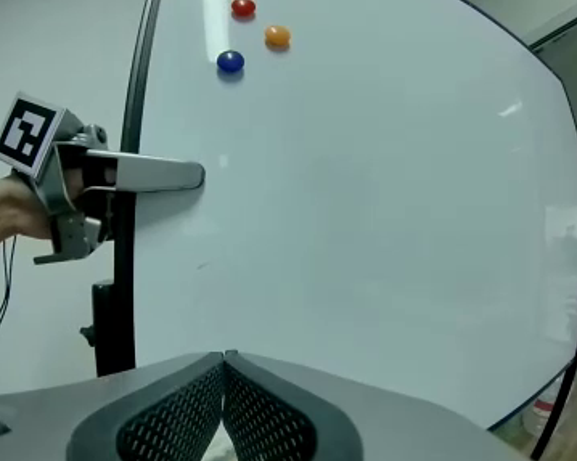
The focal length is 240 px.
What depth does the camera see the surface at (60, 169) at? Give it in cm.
13.9
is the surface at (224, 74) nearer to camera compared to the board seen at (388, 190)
yes
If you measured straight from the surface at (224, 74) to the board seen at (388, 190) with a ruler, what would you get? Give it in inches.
8.4
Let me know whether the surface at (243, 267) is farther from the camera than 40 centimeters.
no
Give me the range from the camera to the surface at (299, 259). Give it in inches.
9.3
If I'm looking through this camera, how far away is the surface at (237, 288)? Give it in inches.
8.9
